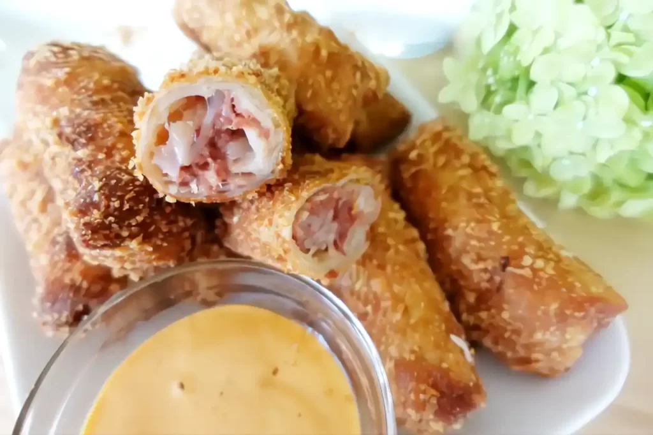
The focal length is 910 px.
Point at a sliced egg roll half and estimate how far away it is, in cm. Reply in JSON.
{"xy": [306, 218], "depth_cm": 22.9}
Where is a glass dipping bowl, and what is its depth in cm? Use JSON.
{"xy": [180, 302], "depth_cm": 25.0}
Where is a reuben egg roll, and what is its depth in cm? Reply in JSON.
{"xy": [411, 324], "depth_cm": 24.1}
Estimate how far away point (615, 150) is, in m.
0.25
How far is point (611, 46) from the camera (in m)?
0.24
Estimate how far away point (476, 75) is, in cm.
26.6
